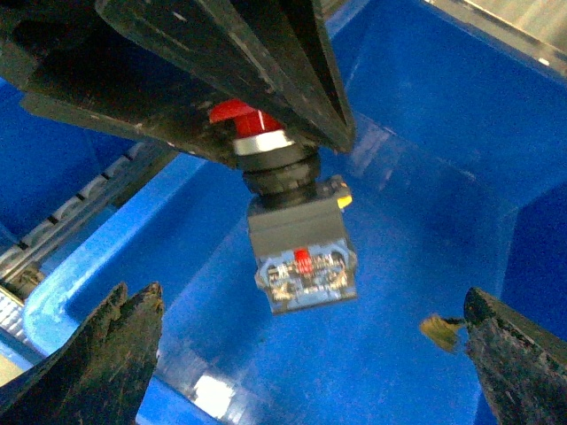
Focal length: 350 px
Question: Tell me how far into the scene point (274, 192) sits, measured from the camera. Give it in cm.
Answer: around 11.6 cm

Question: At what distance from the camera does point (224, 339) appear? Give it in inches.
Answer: around 12.7 in

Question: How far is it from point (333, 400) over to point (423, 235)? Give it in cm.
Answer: around 23.8 cm

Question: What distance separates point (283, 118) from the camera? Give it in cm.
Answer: around 9.3 cm

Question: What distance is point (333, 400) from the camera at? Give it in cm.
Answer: around 31.7 cm

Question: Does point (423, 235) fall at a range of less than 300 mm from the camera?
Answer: no

